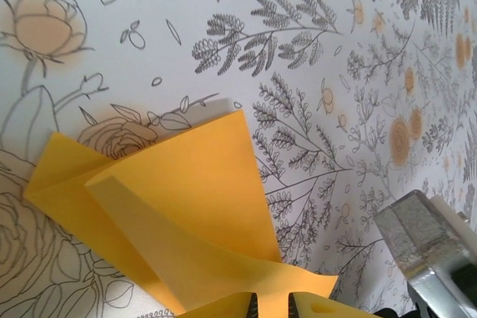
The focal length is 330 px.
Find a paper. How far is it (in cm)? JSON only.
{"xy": [191, 209], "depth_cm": 11.7}
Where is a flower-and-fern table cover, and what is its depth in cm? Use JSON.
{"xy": [356, 83], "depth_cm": 20.6}
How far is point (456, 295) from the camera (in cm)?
10.5
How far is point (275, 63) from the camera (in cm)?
15.0
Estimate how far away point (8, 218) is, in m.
0.08
